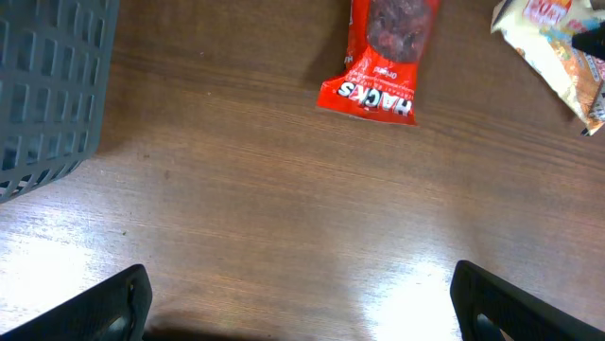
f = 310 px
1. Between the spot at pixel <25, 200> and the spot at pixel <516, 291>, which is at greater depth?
the spot at pixel <25, 200>
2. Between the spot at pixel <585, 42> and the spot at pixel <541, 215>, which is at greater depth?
the spot at pixel <541, 215>
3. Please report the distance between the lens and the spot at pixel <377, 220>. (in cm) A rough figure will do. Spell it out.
thirty-nine centimetres
